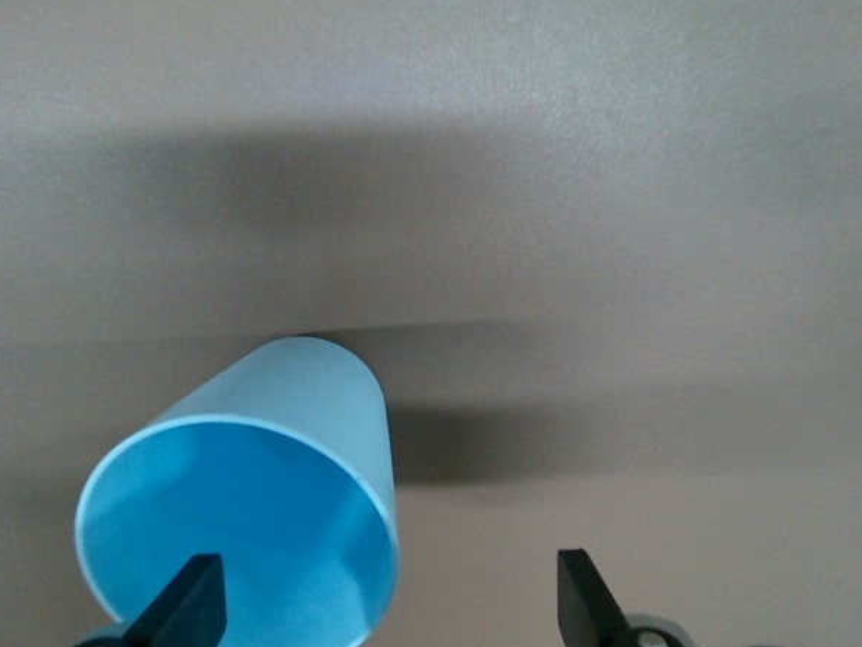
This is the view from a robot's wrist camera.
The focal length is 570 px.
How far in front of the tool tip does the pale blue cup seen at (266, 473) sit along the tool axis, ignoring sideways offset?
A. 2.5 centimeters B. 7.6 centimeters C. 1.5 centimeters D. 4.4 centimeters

D.

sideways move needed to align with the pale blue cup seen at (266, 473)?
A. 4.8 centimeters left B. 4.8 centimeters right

A.

